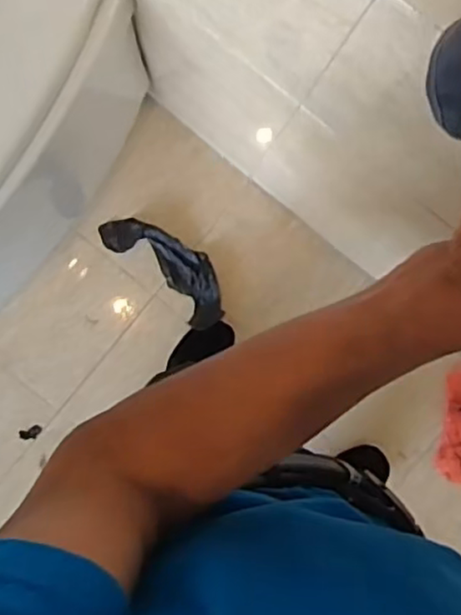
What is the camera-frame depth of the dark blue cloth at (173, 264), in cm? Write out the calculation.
Edges: (114, 219), (221, 319)
Physical size across the line of sight ≈ 28.3 cm
Size in pixels = √((221 - 114)² + (319 - 219)²) = 146 px
Focal length ≈ 660 px
Distance = focal length · physical size / size in pixels = 660 · 28.3 / 146 = 127.9 cm
